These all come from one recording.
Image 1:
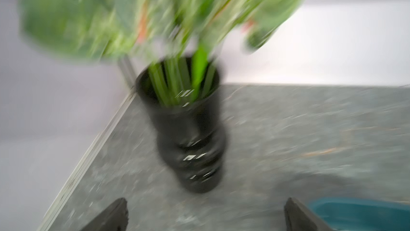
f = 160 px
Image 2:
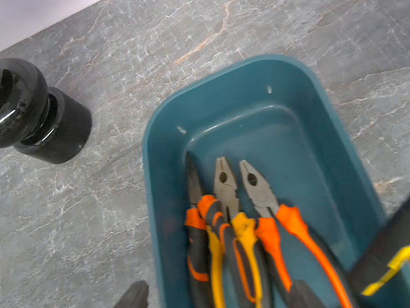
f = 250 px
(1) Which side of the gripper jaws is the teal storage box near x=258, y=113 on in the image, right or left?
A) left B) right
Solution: B
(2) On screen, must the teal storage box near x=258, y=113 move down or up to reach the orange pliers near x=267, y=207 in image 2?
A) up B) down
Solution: B
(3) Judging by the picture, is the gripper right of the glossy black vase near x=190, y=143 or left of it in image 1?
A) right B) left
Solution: A
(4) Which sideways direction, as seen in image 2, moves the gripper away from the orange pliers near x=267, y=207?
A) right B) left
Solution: B
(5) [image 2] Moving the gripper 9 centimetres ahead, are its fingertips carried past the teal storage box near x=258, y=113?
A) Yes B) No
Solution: B
